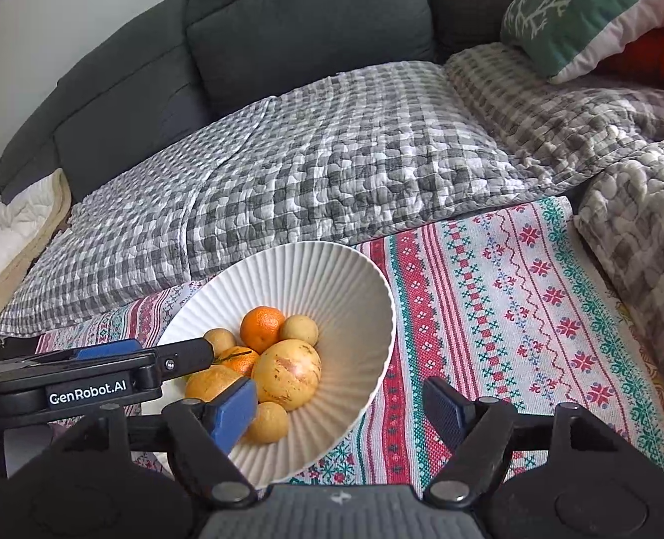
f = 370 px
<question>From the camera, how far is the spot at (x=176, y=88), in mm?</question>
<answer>807 millimeters</answer>
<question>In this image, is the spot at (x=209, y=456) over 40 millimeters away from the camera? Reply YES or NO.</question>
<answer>YES</answer>
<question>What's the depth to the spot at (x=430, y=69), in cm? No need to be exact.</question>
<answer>61 centimeters</answer>
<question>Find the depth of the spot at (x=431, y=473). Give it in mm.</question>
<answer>178 millimeters</answer>
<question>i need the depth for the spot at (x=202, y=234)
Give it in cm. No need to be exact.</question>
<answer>41 centimeters</answer>
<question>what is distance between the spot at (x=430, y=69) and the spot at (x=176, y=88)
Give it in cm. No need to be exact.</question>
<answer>61 centimeters</answer>
